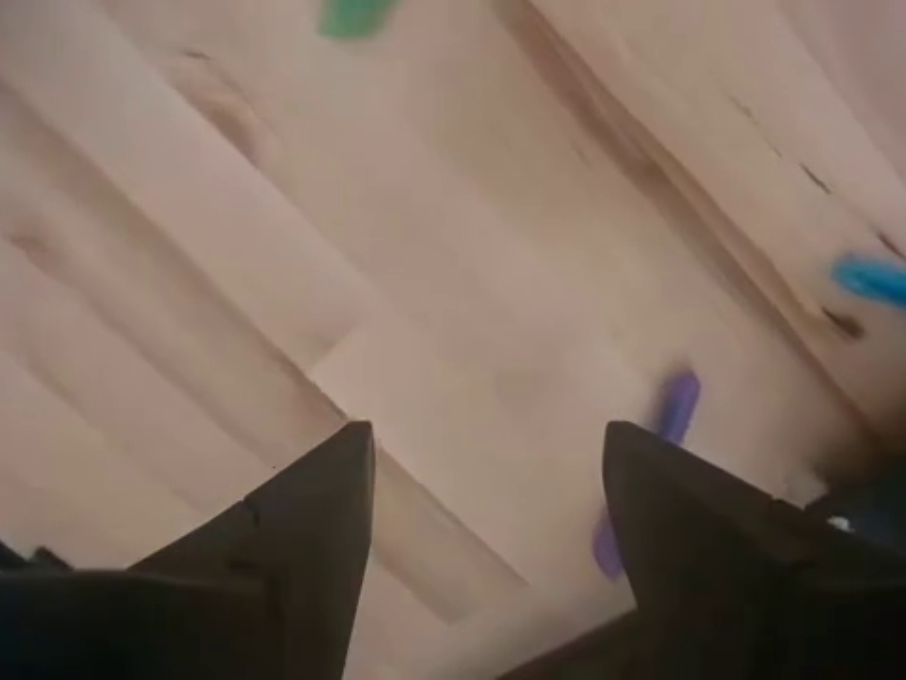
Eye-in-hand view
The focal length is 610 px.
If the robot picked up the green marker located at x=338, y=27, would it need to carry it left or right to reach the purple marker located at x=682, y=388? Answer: Right.
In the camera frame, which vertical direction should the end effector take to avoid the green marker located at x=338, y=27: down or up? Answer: Down.
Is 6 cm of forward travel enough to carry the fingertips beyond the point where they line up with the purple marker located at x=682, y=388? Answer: No.
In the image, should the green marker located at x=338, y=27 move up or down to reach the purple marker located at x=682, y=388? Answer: Down.
